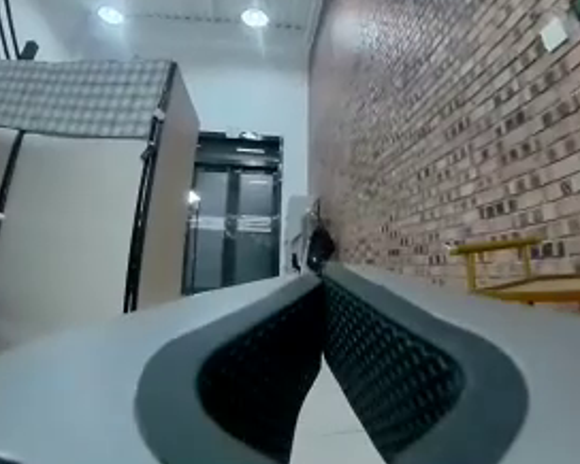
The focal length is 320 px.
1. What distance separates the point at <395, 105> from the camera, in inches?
It's 79.9 in away.
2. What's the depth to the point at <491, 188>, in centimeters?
The camera is 117.1 cm from the point at <491, 188>.
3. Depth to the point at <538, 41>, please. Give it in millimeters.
Somewhere near 767 mm.
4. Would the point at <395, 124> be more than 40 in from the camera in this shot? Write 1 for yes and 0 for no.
1
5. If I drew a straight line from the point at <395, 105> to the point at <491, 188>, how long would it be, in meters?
About 1.120 m apart.
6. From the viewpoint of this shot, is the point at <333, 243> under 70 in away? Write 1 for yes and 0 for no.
0
